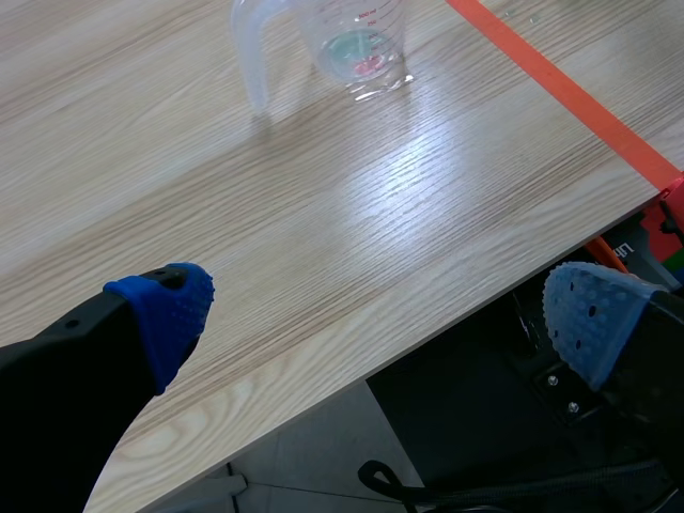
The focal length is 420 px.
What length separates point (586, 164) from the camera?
0.903 feet

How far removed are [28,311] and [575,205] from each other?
38.4 cm

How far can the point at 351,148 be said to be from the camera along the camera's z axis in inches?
12.15

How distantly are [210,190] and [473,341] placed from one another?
318mm

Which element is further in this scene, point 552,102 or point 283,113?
point 283,113

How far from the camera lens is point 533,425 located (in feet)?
1.378

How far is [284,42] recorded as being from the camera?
363 mm

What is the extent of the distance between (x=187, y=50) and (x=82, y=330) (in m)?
0.383

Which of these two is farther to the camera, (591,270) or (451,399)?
(451,399)

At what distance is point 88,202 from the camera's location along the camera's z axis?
1.083 feet

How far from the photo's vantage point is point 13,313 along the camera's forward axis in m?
0.301

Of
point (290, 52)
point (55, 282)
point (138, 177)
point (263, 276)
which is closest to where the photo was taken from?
point (263, 276)

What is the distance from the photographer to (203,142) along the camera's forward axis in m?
0.334

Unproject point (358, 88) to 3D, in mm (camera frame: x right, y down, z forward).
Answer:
(10, -139, 330)

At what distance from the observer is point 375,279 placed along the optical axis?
268mm

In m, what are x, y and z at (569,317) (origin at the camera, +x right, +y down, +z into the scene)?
(0.053, 0.012, 0.098)

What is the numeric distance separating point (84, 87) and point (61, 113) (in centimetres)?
3.3

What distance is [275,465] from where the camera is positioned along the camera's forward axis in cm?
90.8

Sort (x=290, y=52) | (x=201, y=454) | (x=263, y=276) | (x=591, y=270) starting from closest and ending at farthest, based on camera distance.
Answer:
(x=591, y=270)
(x=201, y=454)
(x=263, y=276)
(x=290, y=52)

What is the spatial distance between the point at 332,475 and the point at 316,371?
73.8 cm

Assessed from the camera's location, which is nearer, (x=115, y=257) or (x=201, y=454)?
(x=201, y=454)

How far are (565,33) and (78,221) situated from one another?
40.3 cm

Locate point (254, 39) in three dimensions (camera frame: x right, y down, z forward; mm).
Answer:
(-61, -152, 281)
